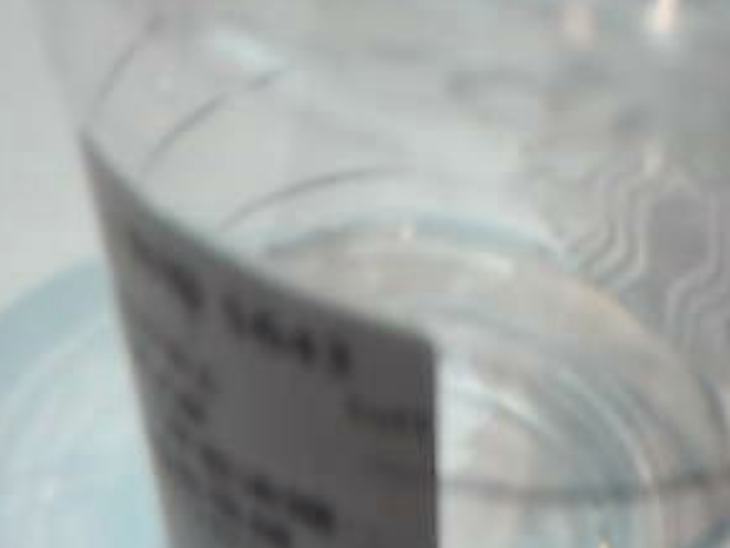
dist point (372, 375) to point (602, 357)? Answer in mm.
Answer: 133 mm
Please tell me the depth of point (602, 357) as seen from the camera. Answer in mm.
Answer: 201 mm
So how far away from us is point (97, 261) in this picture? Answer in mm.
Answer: 206 mm
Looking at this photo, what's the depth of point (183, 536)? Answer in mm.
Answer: 115 mm
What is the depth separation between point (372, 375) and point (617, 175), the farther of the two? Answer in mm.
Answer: 164 mm
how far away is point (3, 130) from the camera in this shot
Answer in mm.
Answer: 229 mm
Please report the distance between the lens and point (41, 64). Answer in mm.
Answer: 245 mm
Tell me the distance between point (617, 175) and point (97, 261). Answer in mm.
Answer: 106 mm
